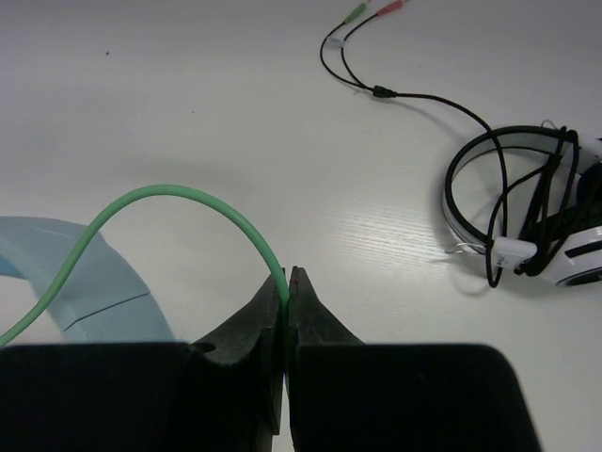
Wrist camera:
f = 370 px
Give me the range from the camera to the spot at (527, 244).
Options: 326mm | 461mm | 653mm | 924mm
326mm
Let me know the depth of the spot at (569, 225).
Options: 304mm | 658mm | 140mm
304mm
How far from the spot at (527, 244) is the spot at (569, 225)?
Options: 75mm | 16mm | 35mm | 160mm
35mm
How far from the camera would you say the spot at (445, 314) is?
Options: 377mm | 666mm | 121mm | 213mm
377mm
